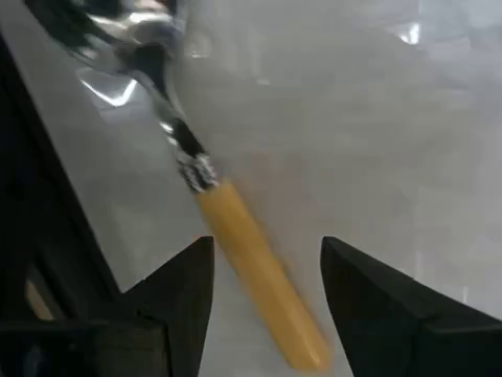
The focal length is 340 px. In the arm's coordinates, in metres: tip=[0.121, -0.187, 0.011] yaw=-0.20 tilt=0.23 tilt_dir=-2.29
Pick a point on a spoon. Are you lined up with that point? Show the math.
Spoon: at (213, 199)
Spot straight below the gripper: (268, 250)
Gap right in the image ≈ -0.017 m
Gap up in the image ≈ 0.018 m
Image right, in the arm's axes = (cos(yaw), sin(yaw)) = (cos(-0.20), sin(-0.20)) = (0.980, -0.199)
Image up, in the arm's axes = (-sin(yaw), cos(yaw)) = (0.199, 0.980)
Move = gap right × image right + gap up × image up = -0.017 × (0.980, -0.199) + 0.018 × (0.199, 0.980) = (-0.013, 0.021) m
New position = tip + move = (0.121, -0.187) + (-0.013, 0.021) = (0.108, -0.166) m
Distance to move = √((-0.013)² + 0.021²) = 0.025 m
Lined up (within 0.02 m)? 0.025 ≥ 0.02, so no
